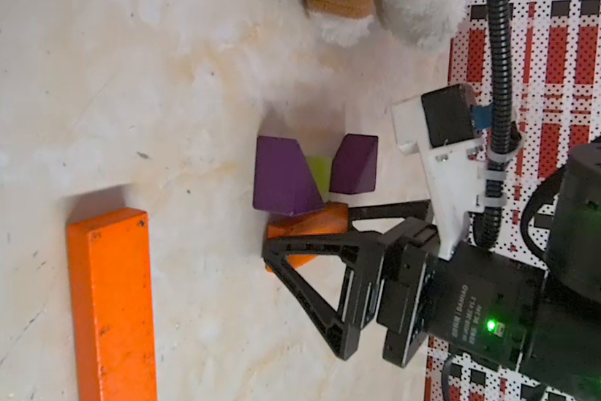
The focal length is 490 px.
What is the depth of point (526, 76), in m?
0.640
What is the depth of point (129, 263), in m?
0.204
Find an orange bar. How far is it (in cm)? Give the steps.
Position in the image: (107, 241)
Edges: (75, 332), (153, 327)
Size in the image = sqrt((153 - 75)**2 + (332 - 327)**2) = 78 px
True size ~ 3.1 cm
Depth = focal length * true size / size in the image = 490 * 3.1 / 78 = 19.5 cm
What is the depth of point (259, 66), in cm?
29.1
